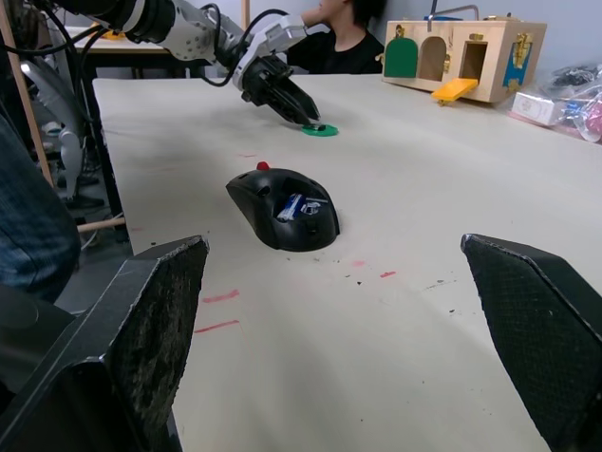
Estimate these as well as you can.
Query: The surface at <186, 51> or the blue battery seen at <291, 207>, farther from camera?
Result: The surface at <186, 51>
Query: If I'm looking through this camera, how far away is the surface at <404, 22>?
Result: 78.0 cm
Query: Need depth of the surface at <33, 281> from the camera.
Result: 63.6 cm
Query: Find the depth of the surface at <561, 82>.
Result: 62.9 cm
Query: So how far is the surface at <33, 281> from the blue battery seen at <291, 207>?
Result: 60.3 cm
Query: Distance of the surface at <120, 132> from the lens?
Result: 45.2 cm
